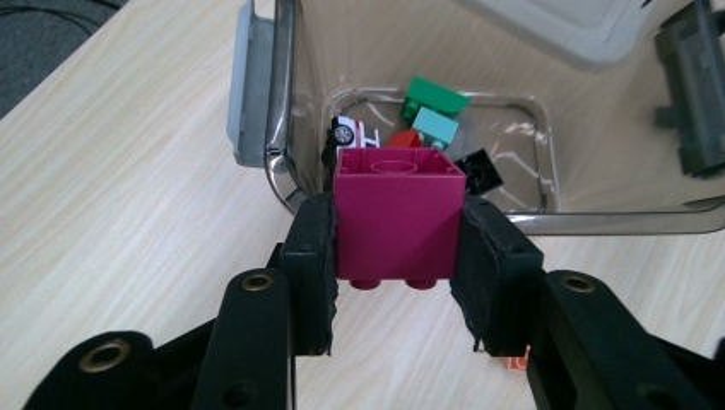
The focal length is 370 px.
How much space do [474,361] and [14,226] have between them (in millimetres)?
360

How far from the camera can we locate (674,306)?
29.5 cm

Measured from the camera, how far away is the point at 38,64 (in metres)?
0.956

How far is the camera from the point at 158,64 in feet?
1.037

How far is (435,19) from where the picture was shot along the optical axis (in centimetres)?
34.3

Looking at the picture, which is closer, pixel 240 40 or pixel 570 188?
pixel 240 40

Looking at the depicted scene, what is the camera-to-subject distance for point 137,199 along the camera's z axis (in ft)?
0.945

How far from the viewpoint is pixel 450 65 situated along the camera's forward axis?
333 mm

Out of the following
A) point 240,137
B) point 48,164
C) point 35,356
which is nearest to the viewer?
point 240,137

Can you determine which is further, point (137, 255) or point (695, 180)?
point (137, 255)

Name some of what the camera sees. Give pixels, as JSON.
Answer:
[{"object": "magenta block", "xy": [397, 212]}]

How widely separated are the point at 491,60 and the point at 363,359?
280 mm

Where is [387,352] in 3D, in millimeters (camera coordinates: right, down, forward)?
(18, 109, 274)

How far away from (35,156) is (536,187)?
406mm

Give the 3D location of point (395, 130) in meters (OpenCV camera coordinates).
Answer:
(0.028, -0.063, 0.313)

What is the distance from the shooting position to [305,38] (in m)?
0.222

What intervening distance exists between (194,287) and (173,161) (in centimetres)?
10.3

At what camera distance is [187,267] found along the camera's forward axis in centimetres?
27.9
